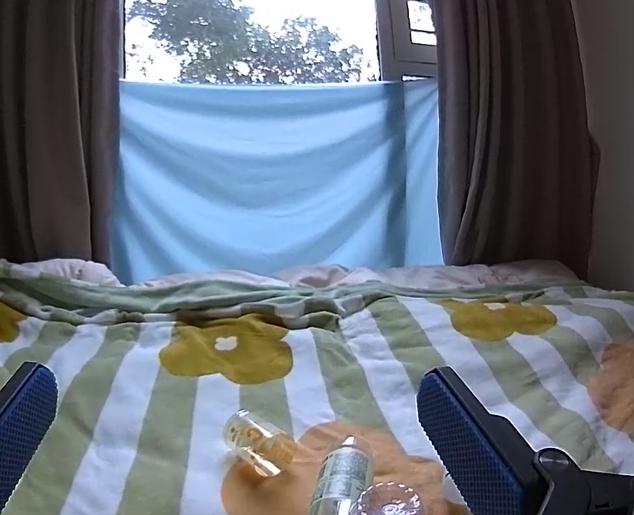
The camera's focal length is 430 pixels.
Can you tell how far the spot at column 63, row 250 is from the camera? 108.1 cm.
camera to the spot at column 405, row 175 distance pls 146.1 cm.
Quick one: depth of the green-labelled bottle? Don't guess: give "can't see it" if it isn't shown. 41.6 cm.
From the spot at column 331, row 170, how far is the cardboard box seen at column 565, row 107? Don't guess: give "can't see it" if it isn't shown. can't see it
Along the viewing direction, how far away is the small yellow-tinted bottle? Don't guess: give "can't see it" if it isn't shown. 48.9 cm.
